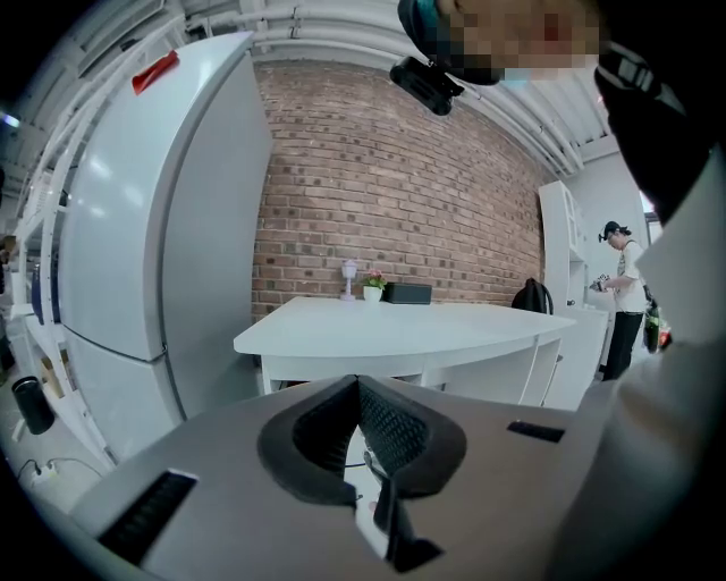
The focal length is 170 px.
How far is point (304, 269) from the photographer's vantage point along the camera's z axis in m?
0.81

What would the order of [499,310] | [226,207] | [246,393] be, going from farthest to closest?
[499,310]
[246,393]
[226,207]

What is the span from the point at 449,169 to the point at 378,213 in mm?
653

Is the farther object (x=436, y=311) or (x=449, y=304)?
(x=449, y=304)

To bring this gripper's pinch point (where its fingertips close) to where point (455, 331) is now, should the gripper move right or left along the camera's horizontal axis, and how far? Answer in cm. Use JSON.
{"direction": "right", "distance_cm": 20.7}

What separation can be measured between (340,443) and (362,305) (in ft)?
1.98

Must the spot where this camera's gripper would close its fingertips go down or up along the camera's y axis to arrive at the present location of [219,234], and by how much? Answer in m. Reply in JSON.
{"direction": "up", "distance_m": 0.219}

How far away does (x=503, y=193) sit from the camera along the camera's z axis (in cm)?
105.7

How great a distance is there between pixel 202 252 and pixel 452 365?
2.250ft

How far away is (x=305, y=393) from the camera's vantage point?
0.253 feet

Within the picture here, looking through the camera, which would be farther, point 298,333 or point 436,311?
point 436,311

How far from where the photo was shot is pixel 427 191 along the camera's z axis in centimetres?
91.6

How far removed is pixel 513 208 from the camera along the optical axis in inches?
42.83

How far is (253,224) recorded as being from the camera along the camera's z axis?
2.171 feet

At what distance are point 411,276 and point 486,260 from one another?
2.026 feet

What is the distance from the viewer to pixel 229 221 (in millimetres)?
465

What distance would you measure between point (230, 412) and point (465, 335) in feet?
1.30

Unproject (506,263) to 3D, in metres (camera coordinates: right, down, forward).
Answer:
(1.123, -0.197, 1.083)

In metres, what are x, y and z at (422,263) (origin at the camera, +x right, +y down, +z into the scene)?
(0.351, -0.145, 0.934)

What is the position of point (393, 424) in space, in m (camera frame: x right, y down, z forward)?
(0.016, 0.065, 0.069)

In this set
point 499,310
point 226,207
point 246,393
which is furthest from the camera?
point 499,310

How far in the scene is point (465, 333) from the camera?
0.34 metres

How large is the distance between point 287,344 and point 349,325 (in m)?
0.17

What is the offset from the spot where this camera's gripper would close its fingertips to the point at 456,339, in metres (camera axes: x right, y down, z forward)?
(0.179, 0.045, 0.192)

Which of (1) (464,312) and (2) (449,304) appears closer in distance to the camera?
(1) (464,312)

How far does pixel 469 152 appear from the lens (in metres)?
0.97

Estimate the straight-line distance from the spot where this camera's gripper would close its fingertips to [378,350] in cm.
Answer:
14.4
